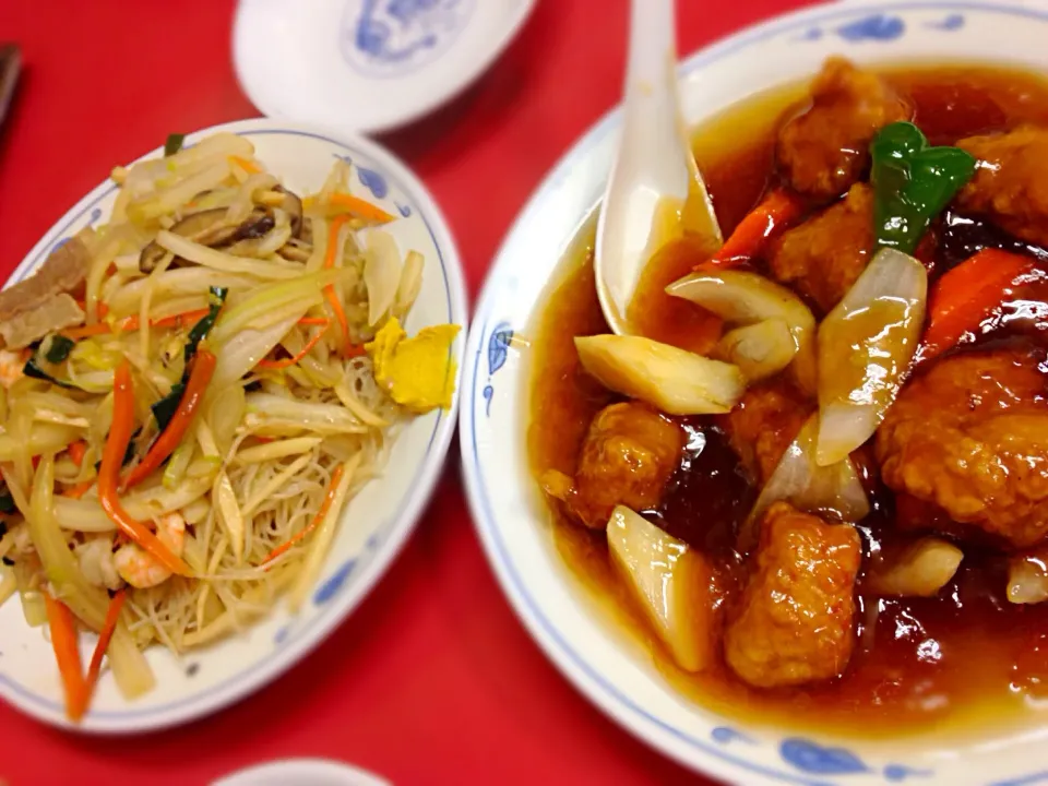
Depth comparison of the shrimp at pixel 144,561 and the fried meat chunk in sauce at pixel 796,603: the farther is the shrimp.
The picture puts the green onion piece at pixel 205,321 at a depth of 389 mm.
The range from the camera to the spot at pixel 359,90 is 484 mm.
The difference in camera distance, the spot at pixel 287,445 minus the white onion wedge at pixel 868,350, is 54 mm.
The carrot strip at pixel 114,473 has a depth from the camera of 380 mm.
Taking depth into account, the fried meat chunk in sauce at pixel 796,603 and the shrimp at pixel 144,561 are 213 mm apart.
The distance from the camera to the spot at pixel 878,225 is 356 mm.
The spot at pixel 635,587 has a depth from the camera of 338 mm.
